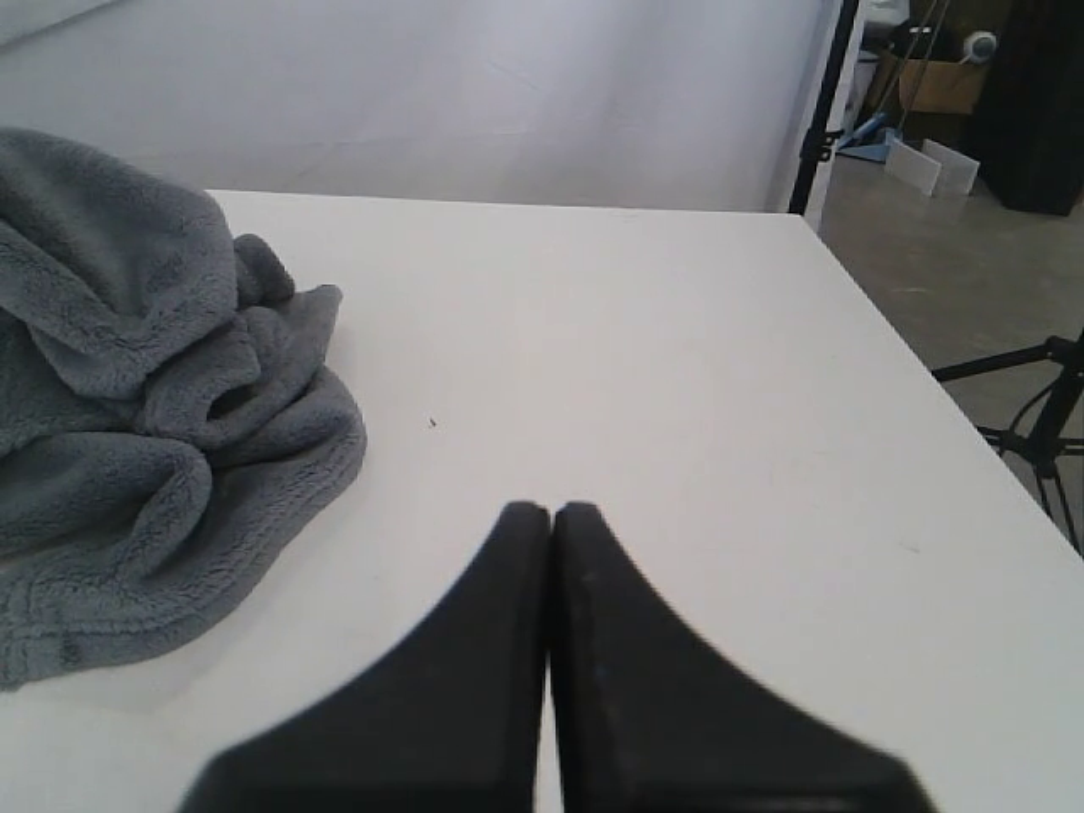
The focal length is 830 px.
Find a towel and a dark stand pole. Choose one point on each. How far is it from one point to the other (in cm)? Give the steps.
Towel: at (178, 424), depth: about 32.9 cm
Dark stand pole: at (818, 143), depth: about 111.5 cm
Difference across the image: about 60.6 cm
Depth difference = 111.5 - 32.9 = 78.6 cm
Total distance = sqrt(difference across the image^2 + depth difference^2) = sqrt(60.6^2 + 78.6^2) = 99.2 cm
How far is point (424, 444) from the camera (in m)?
0.418
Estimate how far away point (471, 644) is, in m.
0.078
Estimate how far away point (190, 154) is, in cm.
111.7
